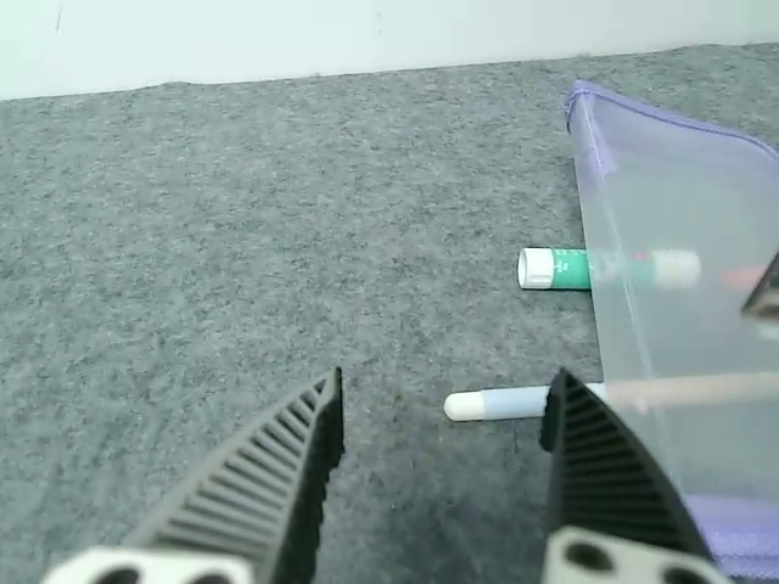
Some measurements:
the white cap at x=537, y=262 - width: 0.017 metres
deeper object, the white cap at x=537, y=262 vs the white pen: The white cap
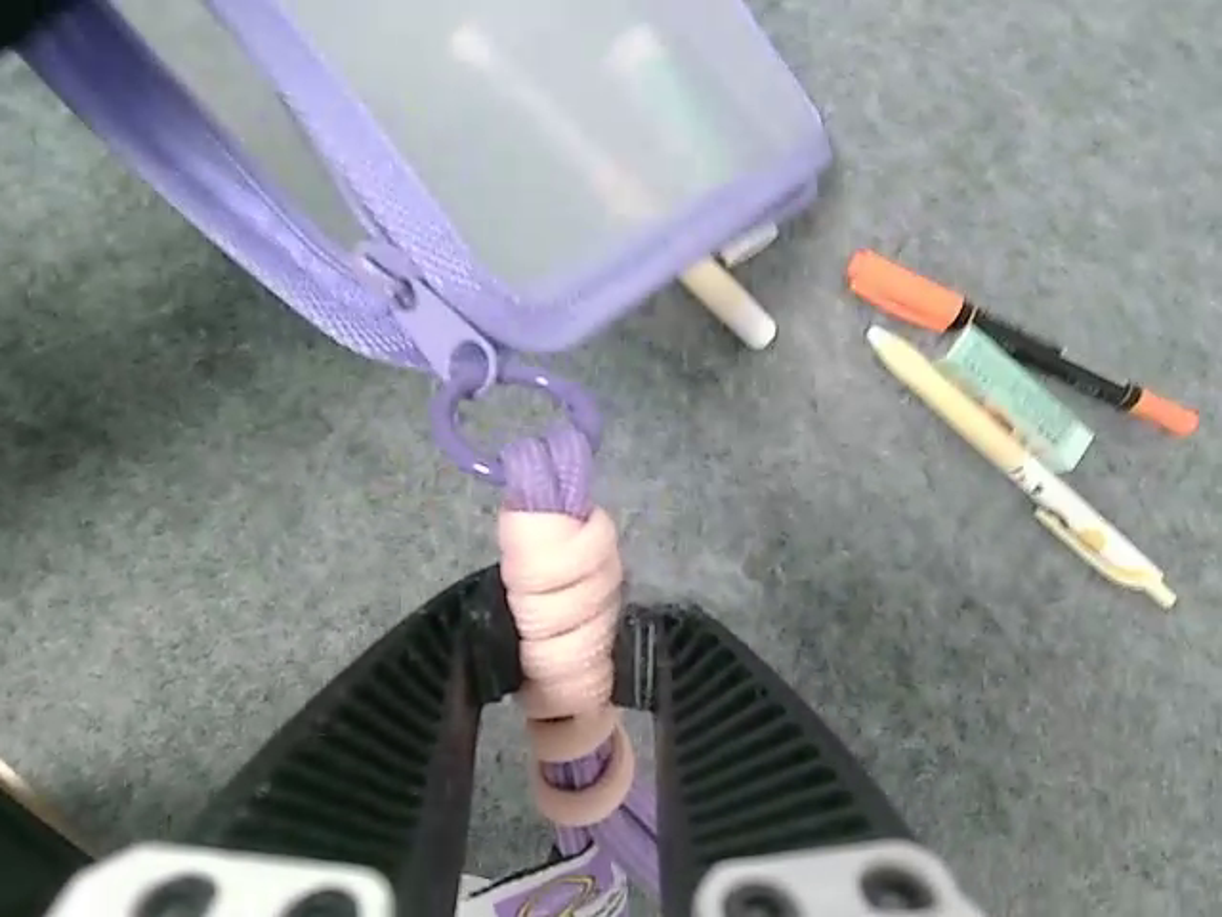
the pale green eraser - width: 0.018 metres
